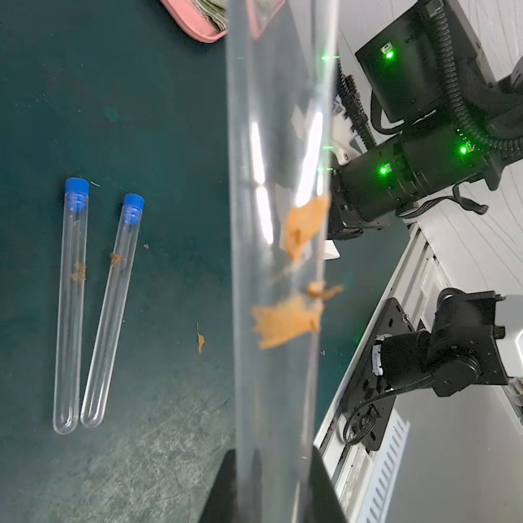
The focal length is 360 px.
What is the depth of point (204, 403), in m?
0.287
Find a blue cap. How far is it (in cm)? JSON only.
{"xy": [134, 202], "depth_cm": 28.5}
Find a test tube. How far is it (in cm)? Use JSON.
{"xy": [102, 365], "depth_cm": 24.5}
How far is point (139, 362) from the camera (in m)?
0.262
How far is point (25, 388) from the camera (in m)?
0.213
